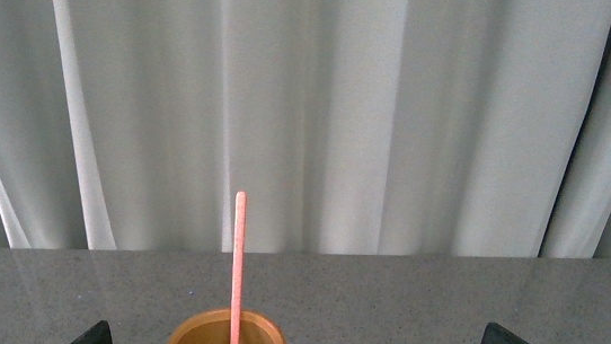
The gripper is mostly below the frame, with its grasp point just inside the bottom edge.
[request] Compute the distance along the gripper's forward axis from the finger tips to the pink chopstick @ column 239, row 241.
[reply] Still 20.9 cm.
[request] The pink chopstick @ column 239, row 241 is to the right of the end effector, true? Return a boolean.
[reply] false
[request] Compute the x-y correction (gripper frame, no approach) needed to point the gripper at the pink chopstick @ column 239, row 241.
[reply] Go 1.7 cm to the left and 10.2 cm down.
